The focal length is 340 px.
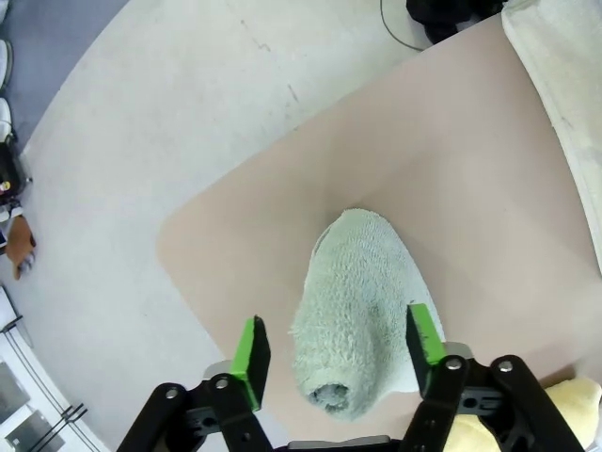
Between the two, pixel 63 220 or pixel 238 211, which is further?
pixel 63 220

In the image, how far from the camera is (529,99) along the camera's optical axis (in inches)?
8.54

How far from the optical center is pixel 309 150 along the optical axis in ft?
0.931

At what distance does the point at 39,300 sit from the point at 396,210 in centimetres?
280.7

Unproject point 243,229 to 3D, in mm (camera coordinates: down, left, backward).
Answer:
(0, 54, -325)

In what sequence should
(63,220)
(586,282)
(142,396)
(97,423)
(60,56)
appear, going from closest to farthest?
(586,282) → (60,56) → (63,220) → (142,396) → (97,423)

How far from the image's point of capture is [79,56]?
1.328 metres

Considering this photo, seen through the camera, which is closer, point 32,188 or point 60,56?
point 60,56

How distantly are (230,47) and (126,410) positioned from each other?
2517 mm

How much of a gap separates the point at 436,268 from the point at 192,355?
1.658m

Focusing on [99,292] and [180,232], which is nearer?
[180,232]

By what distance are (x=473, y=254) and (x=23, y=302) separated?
3.215 m

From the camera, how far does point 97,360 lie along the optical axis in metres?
2.005

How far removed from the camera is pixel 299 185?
0.972 ft

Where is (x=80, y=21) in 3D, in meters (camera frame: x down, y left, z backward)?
(-1.083, 1.137, -1.272)

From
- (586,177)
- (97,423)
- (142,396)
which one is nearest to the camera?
(586,177)

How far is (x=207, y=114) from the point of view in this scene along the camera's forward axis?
1216mm

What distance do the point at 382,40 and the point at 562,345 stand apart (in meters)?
1.024

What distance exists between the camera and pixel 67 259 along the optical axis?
1767 millimetres

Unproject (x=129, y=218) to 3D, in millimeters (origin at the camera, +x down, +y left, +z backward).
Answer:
(-49, 807, -1489)

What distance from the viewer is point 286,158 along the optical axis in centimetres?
29.2

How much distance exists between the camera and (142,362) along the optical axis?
5.977ft

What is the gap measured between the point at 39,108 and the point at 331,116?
2096mm
